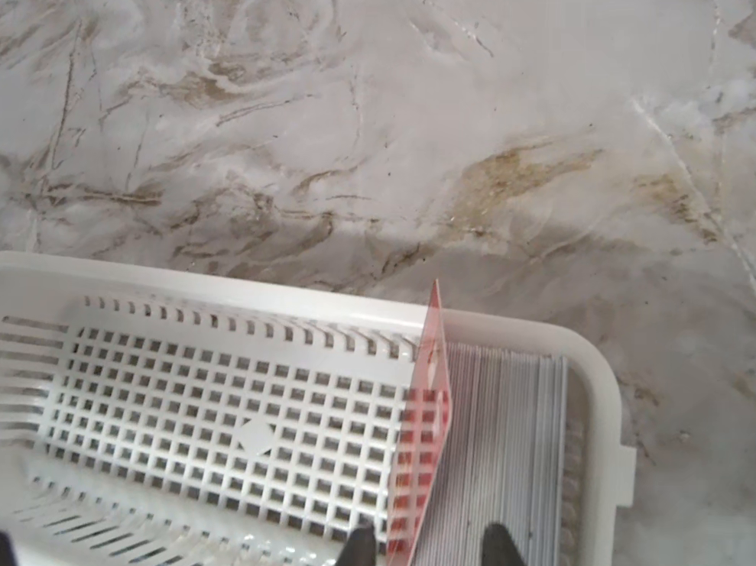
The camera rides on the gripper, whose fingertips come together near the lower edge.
Input: teleop check: sideways distance from claw to the white basket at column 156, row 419 (inches)? Number only. Use signs: + is right.
Output: -4.7
Input: What forward advance puts the fingertips level with the white basket (inches)? Number only.
Output: 4.6
